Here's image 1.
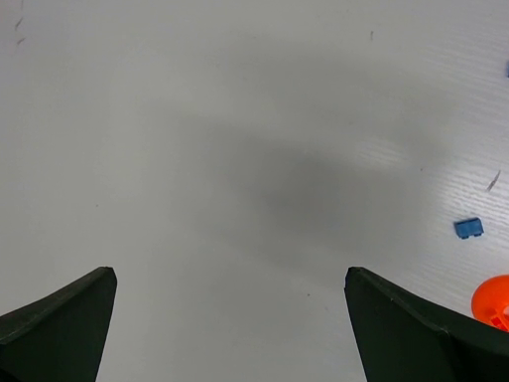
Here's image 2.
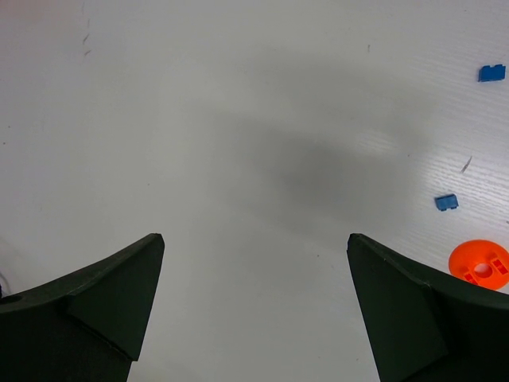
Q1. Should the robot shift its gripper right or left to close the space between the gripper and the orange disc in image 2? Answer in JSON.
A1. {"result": "right"}

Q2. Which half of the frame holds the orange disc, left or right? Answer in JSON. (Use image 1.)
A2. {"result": "right"}

